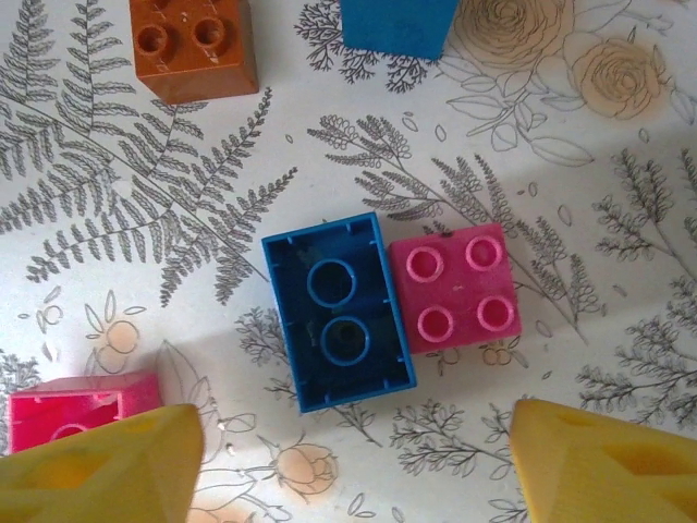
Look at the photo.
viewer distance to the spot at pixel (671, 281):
13.4 cm.
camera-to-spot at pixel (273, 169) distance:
13.8 cm.
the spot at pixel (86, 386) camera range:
12.0 cm.
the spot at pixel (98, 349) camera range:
13.6 cm.
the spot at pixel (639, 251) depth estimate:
13.4 cm.
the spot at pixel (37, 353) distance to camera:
13.6 cm.
